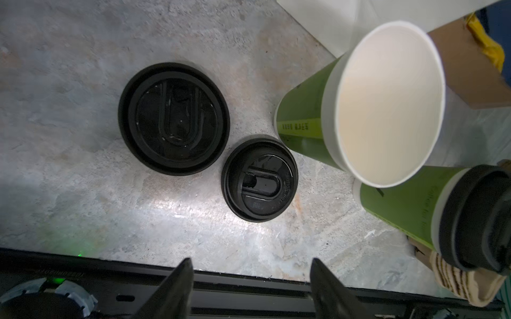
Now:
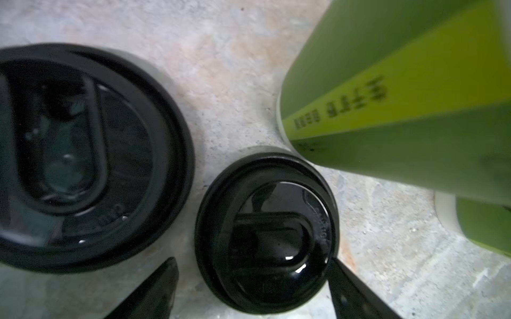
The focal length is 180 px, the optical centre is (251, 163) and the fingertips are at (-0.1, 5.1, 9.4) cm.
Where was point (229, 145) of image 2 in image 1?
[245, 128]
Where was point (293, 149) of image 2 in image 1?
[279, 138]
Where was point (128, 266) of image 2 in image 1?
[184, 181]
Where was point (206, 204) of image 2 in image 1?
[232, 158]
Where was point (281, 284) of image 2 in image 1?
[262, 205]
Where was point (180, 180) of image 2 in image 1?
[222, 143]
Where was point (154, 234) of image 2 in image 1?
[206, 165]
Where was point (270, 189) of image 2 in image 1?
[267, 157]
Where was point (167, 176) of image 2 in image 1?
[220, 141]
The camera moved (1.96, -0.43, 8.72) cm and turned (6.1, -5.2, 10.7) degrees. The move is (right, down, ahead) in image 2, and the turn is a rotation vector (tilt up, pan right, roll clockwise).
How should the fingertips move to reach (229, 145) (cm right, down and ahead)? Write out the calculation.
In image 1: (245, 128)
Lens distortion: small
Corrected for the turn = (245, 128) rotated by (-6.1, 5.2, -10.7) degrees = (257, 148)
Shift in x = 257 - 229 = 28 px
Pixels from centre = 257 - 251 = 6 px
Depth = (focal length * move right - pixels from centre * move ahead) / shift = (180 * 1.96 - 6 * 8.72) / 28 = (352.8 - 52.32) / 28 = 300.48 / 28 = 10.7 cm
Right of the camera = (x - centre x) * depth / focal length = (229 - 251) * 10.7 / 180 = -1.3 cm
Down from the camera = (y - centre y) * depth / focal length = (145 - 163) * 10.7 / 180 = -1.1 cm
Offset = (right, down, depth) - fingertips = (-1.3, -1.1, 10.7) - (-0.1, 5.1, 9.4) = (-1.2, -6.2, 1.3) cm
Would the fingertips close on that exact spot? no
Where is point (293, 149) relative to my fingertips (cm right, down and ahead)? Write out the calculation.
In image 1: (279, 138)
Lens distortion: small
Corrected for the turn = (279, 138) rotated by (-6.1, 5.2, -10.7) degrees = (292, 151)
Shift in y = 151 - 149 = 2 px, too small to triangulate
Depth ~ 10.6 cm
Right of the camera = (x - centre x) * depth / focal length = (293 - 251) * 10.6 / 180 = 2.5 cm
Down from the camera = (y - centre y) * depth / focal length = (149 - 163) * 10.6 / 180 = -0.8 cm
Offset = (right, down, depth) - fingertips = (2.5, -0.8, 10.6) - (-0.1, 5.1, 9.4) = (2.6, -5.9, 1.2) cm
Would the fingertips close on that exact spot? no
